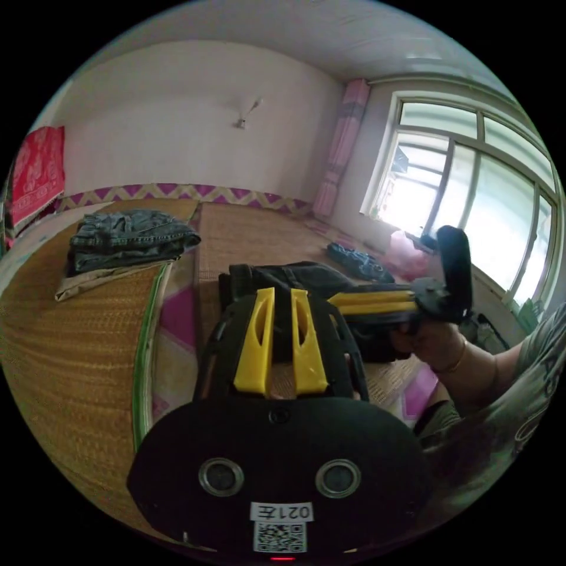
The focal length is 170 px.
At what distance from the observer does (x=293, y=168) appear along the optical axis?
1510 mm

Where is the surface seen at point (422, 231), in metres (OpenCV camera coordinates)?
(1.132, -0.467, 1.052)

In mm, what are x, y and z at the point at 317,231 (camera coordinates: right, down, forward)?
(248, -443, 1251)

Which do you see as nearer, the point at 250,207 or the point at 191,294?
the point at 191,294

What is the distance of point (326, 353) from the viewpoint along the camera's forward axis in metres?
0.074

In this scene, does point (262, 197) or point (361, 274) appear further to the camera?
point (262, 197)

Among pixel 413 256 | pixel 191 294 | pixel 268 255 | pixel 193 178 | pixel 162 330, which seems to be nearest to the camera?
pixel 162 330

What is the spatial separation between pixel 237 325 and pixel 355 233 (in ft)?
5.467

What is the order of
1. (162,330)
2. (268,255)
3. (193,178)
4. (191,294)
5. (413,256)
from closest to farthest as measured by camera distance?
(162,330) → (191,294) → (268,255) → (413,256) → (193,178)

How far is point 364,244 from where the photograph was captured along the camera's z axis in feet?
4.434

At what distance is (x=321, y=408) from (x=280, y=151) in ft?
6.305

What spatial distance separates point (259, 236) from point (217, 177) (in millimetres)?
1081

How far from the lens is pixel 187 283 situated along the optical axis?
376 millimetres

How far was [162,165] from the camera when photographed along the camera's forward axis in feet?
3.252

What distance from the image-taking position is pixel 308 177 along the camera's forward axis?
1.620m

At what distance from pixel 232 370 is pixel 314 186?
208.2cm

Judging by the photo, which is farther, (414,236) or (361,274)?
(414,236)

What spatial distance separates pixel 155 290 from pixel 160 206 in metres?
1.115

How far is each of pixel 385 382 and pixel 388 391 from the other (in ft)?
0.063

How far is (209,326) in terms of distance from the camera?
0.936 feet

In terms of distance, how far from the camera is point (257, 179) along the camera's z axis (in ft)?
4.792

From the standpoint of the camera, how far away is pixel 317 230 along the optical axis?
50.07 inches

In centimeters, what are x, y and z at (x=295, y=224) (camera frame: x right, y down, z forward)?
(7.0, -48.7, 123.5)
